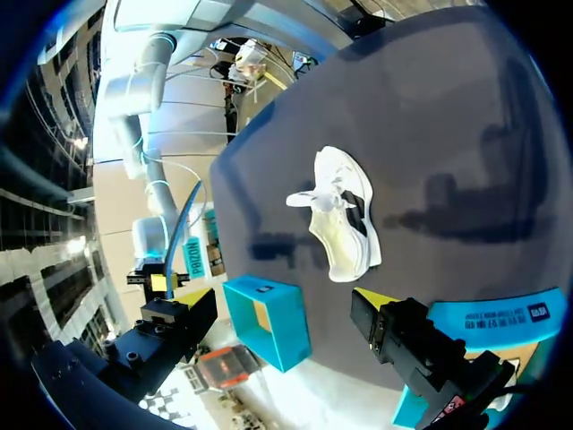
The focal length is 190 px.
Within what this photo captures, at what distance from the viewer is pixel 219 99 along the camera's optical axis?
2.270 metres

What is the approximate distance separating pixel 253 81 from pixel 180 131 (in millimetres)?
1114

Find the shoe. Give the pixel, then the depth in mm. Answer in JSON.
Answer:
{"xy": [345, 219], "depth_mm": 329}

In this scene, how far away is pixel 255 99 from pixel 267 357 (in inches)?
95.14

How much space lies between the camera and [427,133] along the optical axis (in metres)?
0.253

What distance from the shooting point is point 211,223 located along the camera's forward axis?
2046 millimetres

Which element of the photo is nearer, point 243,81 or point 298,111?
point 298,111

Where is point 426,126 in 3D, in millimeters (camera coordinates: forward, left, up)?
(251, -269, 176)

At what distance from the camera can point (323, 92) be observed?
1.364ft

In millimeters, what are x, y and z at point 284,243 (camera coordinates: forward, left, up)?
(622, 2, -78)

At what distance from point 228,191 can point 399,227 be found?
0.789 m

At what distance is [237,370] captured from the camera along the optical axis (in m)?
2.637

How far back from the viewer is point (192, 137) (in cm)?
201.5

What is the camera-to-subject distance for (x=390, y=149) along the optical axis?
0.321m

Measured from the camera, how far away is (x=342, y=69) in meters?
0.355

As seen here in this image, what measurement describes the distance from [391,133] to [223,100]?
9.187 feet

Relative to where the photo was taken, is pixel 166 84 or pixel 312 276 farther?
pixel 166 84

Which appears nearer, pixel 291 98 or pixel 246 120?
pixel 291 98
